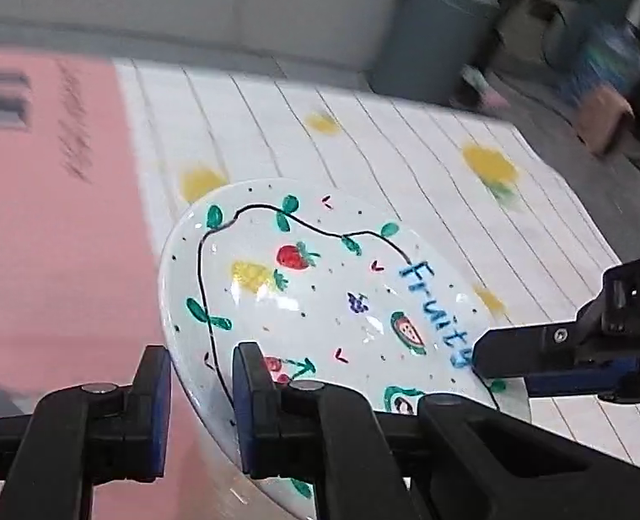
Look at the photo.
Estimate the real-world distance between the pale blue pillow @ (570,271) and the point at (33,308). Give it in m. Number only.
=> can't see any pale blue pillow
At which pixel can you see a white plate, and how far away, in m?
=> (325,298), 0.21 metres
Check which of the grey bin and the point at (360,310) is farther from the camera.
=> grey bin
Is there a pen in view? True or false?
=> false
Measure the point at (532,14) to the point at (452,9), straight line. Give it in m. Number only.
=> 0.93
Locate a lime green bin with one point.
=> not in view
